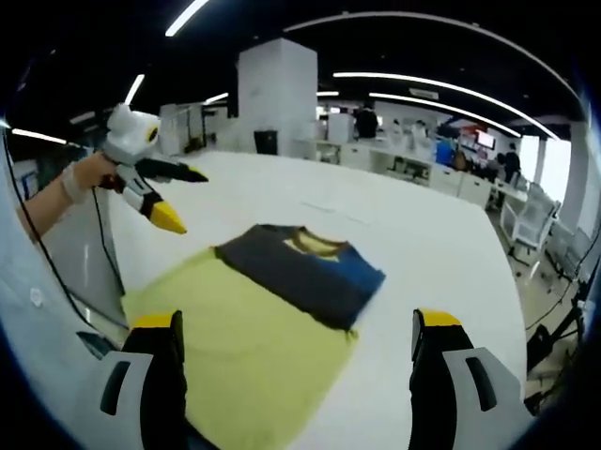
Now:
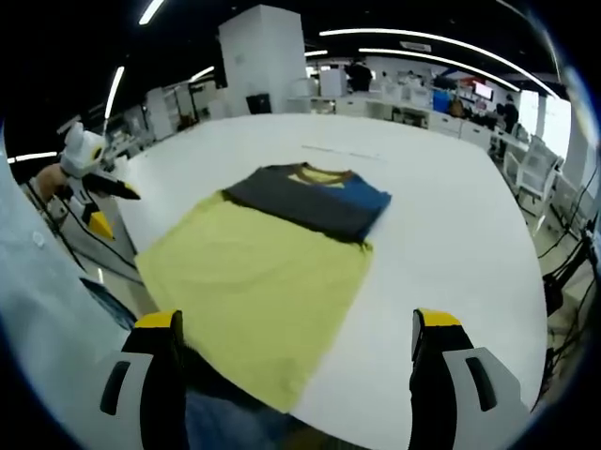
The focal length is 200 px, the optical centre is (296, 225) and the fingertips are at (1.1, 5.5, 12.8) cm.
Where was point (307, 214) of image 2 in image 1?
[297, 290]
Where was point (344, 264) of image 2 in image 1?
[327, 352]
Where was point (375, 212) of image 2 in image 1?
[366, 295]
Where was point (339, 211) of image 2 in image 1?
[330, 290]
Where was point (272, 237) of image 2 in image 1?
[259, 312]
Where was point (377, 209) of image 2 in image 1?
[369, 291]
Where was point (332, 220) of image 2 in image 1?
[322, 301]
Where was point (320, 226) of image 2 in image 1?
[308, 306]
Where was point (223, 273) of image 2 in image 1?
[207, 341]
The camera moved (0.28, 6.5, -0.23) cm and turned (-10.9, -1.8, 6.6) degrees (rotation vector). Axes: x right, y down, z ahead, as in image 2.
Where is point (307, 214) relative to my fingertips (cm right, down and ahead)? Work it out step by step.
In image 1: (297, 290)
Lens distortion: too large to triangulate
Depth by eye: about 34.1 cm
Right of the camera = (x - centre x) * depth / focal length = (307 - 296) * 34.1 / 200 = 1.9 cm
Down from the camera = (y - centre y) * depth / focal length = (214 - 225) * 34.1 / 200 = -1.9 cm
Offset = (right, down, depth) - fingertips = (1.9, -1.9, 34.1) - (1.1, 5.5, 12.8) = (0.8, -7.4, 21.3) cm
Would closing now pinch that exact spot? no
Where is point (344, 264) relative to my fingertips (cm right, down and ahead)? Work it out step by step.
In image 1: (327, 352)
Lens distortion: too large to triangulate
Depth by eye: about 25.6 cm
Right of the camera: about 6.3 cm
Down from the camera: about 5.3 cm
Offset = (right, down, depth) - fingertips = (6.3, 5.3, 25.6) - (1.1, 5.5, 12.8) = (5.2, -0.2, 12.8) cm
Would closing now pinch that exact spot? no
